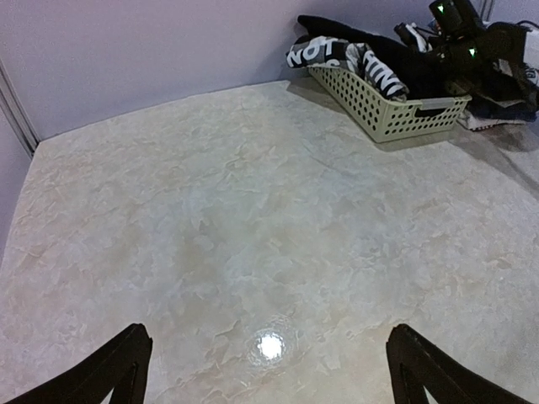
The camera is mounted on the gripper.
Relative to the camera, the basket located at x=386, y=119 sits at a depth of 38.3 centimetres.
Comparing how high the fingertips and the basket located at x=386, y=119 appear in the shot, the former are lower.
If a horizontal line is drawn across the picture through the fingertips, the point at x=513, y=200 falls above it.
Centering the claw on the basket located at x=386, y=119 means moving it 17.1 centimetres right and 2.9 centimetres up.
